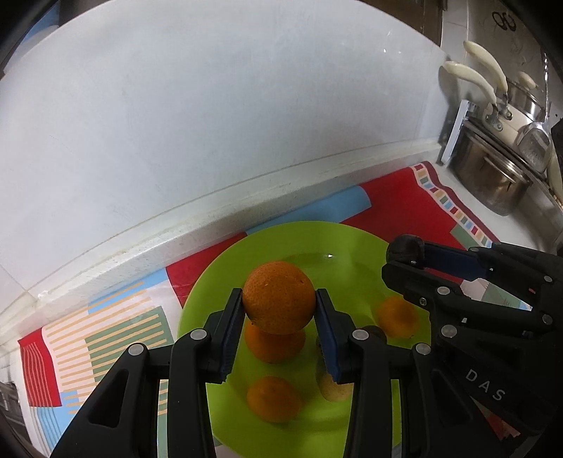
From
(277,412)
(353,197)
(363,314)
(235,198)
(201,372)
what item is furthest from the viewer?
(353,197)

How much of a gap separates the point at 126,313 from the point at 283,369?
5.86 inches

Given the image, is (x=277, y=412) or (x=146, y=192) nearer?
(x=277, y=412)

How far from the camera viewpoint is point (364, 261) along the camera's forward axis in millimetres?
189

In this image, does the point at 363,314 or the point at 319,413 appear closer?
the point at 319,413

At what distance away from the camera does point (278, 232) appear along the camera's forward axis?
0.670 ft

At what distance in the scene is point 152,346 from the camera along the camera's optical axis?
0.476 feet

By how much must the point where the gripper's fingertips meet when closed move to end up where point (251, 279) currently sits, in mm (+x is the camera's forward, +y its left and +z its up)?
(-27, 13, 15)

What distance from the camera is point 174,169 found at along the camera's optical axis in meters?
0.147

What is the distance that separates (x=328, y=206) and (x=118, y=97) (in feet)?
0.728

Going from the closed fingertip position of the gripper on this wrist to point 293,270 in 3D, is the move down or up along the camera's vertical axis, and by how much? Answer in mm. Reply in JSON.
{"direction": "up", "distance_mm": 19}

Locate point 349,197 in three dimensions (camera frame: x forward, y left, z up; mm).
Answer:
(244, -84, 49)

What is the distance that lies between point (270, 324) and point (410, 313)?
114mm

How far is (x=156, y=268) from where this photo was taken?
0.584 ft

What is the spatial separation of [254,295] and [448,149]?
46.4cm

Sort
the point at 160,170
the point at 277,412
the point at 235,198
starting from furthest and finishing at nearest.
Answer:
the point at 235,198
the point at 160,170
the point at 277,412

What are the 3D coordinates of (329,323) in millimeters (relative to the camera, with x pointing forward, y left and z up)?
(85, -21, -36)

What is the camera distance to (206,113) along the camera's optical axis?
0.424ft

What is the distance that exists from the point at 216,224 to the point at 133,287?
0.335 ft

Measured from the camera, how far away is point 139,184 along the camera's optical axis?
0.137m

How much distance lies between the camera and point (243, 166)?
0.588ft

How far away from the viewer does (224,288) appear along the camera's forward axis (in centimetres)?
17.1

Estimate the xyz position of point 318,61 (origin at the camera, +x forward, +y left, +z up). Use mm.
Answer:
(134, -33, 149)

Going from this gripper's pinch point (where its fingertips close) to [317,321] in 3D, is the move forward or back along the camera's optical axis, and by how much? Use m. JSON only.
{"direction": "back", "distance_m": 0.031}

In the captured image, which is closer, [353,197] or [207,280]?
[207,280]

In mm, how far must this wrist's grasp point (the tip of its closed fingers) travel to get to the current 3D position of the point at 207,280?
72

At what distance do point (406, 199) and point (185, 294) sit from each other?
11.41 inches
